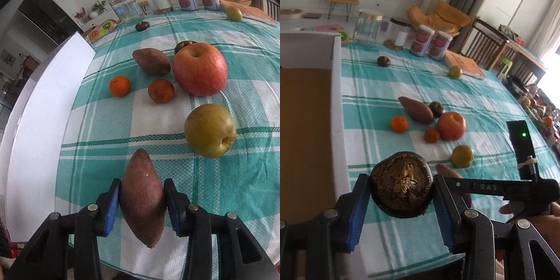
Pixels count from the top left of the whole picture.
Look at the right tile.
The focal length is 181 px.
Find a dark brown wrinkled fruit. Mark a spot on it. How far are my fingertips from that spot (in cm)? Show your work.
Where the fingertips would meet: at (399, 179), depth ≈ 13.1 cm
Dark brown wrinkled fruit: at (402, 187), depth ≈ 9.9 cm
Ahead = object depth - fingertip depth = 9.9 - 13.1 = -3.2 cm
Right of the fingertips ≈ 0.2 cm
Down from the fingertips ≈ -0.4 cm
Distance = √(ahead² + right² + down²) = √((-3.2)² + 0.2² + (-0.4)²) = 3.2 cm
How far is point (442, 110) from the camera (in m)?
0.433
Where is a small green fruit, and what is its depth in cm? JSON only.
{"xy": [455, 72], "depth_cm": 62.1}
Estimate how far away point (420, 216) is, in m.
0.266
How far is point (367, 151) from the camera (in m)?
0.315
